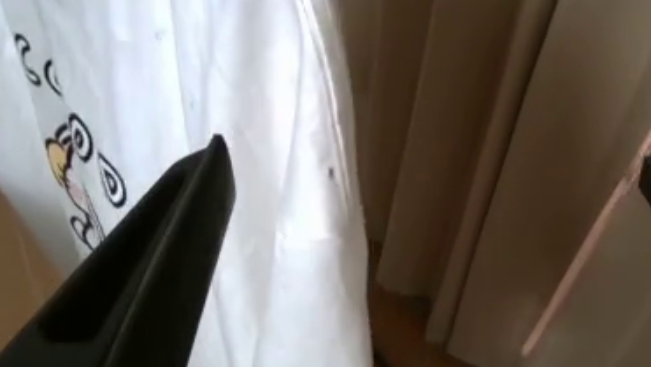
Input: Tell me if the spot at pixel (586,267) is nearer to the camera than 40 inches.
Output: Yes.
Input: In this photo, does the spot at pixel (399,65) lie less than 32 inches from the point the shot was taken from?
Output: No.
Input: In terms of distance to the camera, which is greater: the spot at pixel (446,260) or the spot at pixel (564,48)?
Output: The spot at pixel (446,260) is deeper.
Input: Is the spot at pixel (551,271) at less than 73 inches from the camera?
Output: Yes.
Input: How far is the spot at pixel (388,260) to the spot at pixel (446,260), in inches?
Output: 7 inches
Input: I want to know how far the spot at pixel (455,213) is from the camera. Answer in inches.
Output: Around 45 inches.
